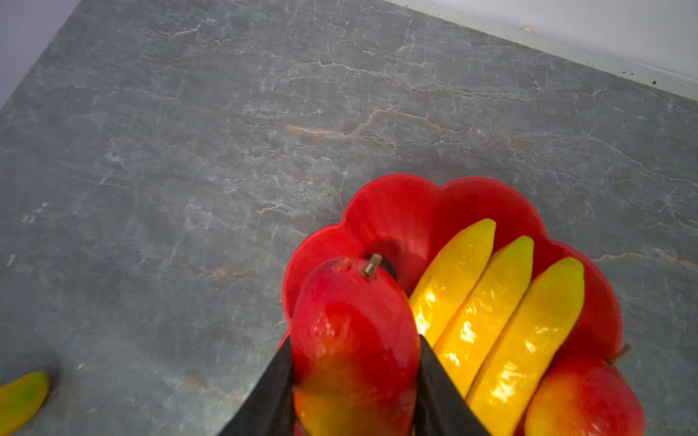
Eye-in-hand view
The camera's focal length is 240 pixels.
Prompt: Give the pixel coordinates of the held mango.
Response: (351, 302)

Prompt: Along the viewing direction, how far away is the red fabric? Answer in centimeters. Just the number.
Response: No red fabric visible

